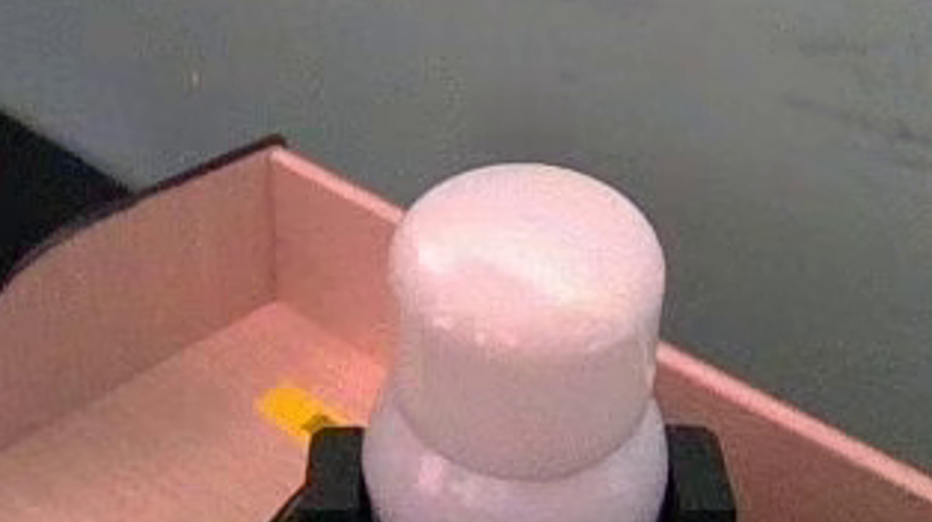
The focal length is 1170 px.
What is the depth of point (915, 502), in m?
0.231
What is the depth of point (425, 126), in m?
0.440
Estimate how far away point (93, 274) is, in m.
0.314
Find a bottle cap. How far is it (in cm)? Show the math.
Position in the image: (520, 265)
Opposite edges: (526, 164), (526, 478)
Size in the image = 478 - 164 = 314 px
Physical size ≈ 3.8 cm
Depth = focal length × physical size / size in the image = 1170 × 3.8 / 314 = 14.2 cm
